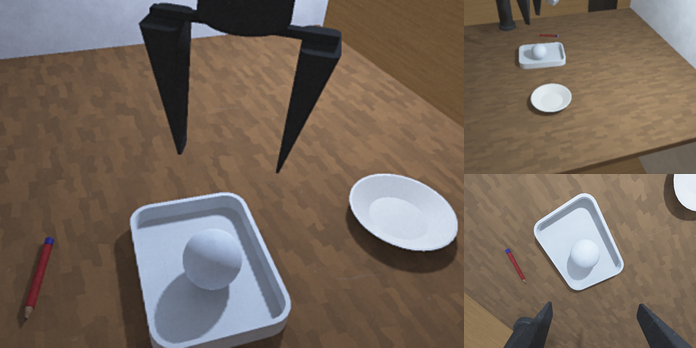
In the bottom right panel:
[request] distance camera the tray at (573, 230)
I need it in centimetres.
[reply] 25.9 centimetres
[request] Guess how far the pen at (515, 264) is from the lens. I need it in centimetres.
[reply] 29.4 centimetres
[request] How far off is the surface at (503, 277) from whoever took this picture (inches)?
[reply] 12.6 inches
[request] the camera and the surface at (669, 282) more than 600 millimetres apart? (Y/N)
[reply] N
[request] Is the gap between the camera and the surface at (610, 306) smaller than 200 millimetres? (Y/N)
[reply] N
